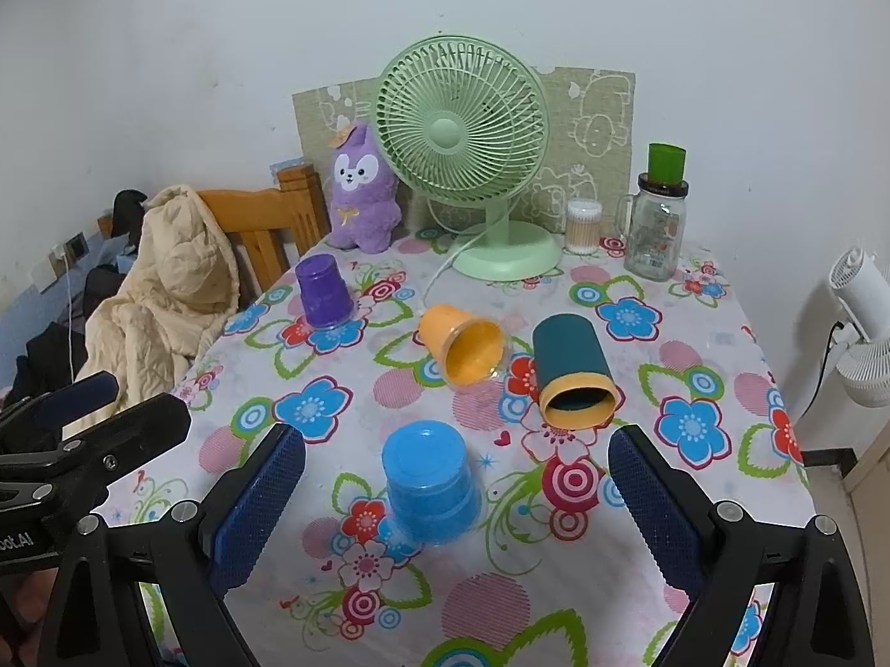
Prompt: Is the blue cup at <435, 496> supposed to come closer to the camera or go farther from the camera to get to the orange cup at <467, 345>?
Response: farther

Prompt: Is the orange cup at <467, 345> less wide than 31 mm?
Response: No.

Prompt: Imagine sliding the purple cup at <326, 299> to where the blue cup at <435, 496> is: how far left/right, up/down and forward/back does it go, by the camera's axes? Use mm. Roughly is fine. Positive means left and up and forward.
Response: (-146, -131, -242)

